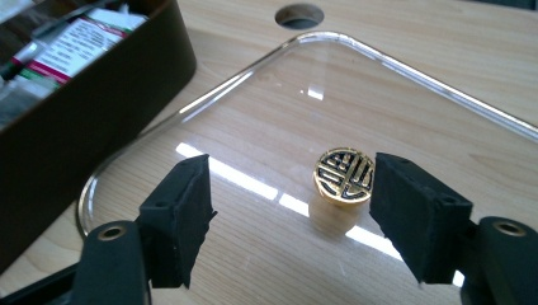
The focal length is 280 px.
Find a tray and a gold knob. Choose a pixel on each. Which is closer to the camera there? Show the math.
Tray: at (328, 95), depth ≈ 21.5 cm
Gold knob: at (344, 167), depth ≈ 14.8 cm
Depths: 14.8 < 21.5
Answer: gold knob
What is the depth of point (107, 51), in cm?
16.1
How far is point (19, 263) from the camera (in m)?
0.16
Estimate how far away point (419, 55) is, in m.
0.23
